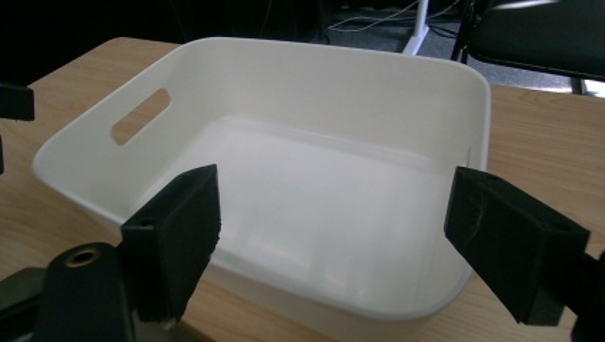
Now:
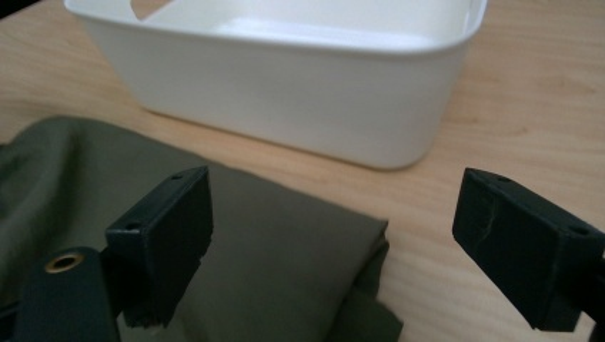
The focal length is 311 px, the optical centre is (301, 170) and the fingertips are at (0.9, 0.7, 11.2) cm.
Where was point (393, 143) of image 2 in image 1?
[379, 341]
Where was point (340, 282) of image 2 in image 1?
out of view
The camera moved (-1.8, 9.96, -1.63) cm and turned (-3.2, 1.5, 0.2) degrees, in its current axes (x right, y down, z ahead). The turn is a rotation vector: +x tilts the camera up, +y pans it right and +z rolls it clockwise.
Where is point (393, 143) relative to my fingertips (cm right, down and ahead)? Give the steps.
Same point in image 1: (379, 341)
Lens distortion: small
Without the rotation = (379, 341) rotated by (3.2, -1.5, -0.2) degrees = (369, 318)
Disparity in y = 318 - 143 = 175 px
Pixels from centre = 318 - 170 = 148 px
Depth = (focal length × move down - pixels from centre × move ahead) / disparity = (311 × 9.96 - 148 × (-1.63)) / 175 = (3097.56 - (-241.24)) / 175 = 3338.8 / 175 = 19.1 cm
Right of the camera = (x - centre x) × depth / focal length = (393 - 301) × 19.1 / 311 = 5.7 cm
Down from the camera = (y - centre y) × depth / focal length = (143 - 170) × 19.1 / 311 = -1.7 cm
Offset = (right, down, depth) - fingertips = (5.7, -1.7, 19.1) - (0.9, 0.7, 11.2) = (4.8, -2.4, 7.9) cm
Between the fingers? no
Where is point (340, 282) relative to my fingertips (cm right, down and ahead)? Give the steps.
Same point in image 1: out of view, so can't triangulate
Depth by eye ≈ 13.9 cm
Right of the camera = (x - centre x) × depth / focal length = (340 - 301) × 13.9 / 311 = 1.7 cm
Down from the camera = (y - centre y) × depth / focal length = (282 - 170) × 13.9 / 311 = 5.0 cm
Offset = (right, down, depth) - fingertips = (1.7, 5.0, 13.9) - (0.9, 0.7, 11.2) = (0.8, 4.3, 2.7) cm
Between the fingers? no
